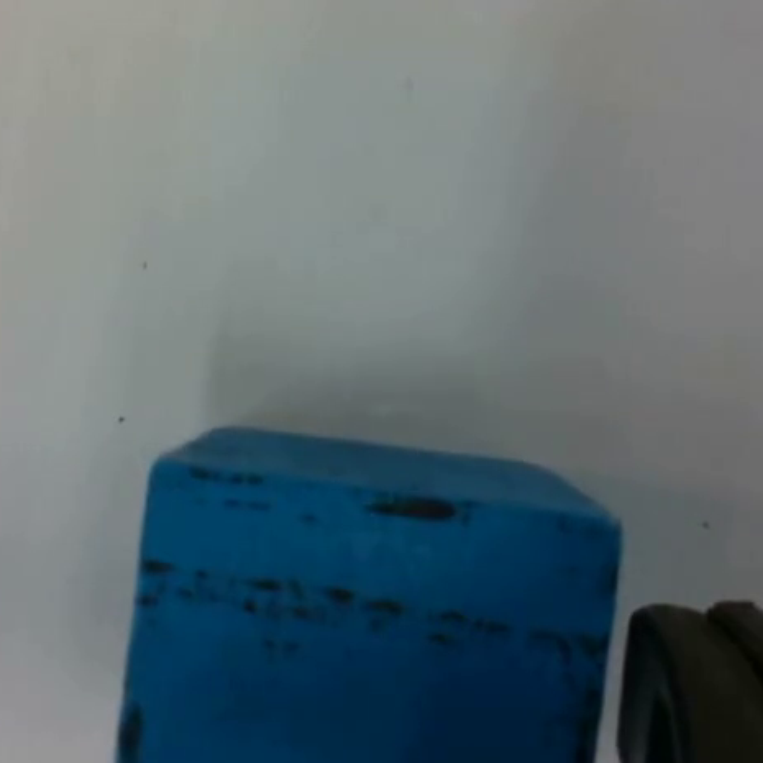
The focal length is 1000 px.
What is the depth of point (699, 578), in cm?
15.1
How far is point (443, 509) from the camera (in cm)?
10.4
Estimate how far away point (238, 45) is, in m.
0.15
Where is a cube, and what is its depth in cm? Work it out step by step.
Location: (366, 609)
Edge pixels: (137, 594), (608, 650)
Size in the image = sqrt((608 - 137)^2 + (650 - 594)^2) = 474 px
Real size: about 4.9 cm
Distance from the camera = focal length * real size / size in the image = 1000 * 4.9 / 474 = 10.3 cm
